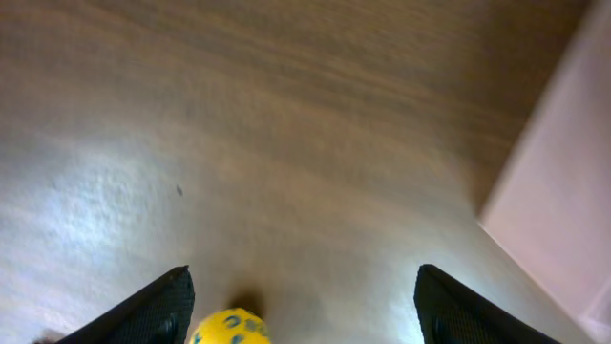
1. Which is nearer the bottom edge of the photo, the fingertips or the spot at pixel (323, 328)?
the spot at pixel (323, 328)
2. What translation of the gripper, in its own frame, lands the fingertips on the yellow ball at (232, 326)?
5.7 cm left, 14.1 cm down, 9.2 cm forward
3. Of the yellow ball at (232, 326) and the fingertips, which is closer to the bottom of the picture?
the yellow ball at (232, 326)
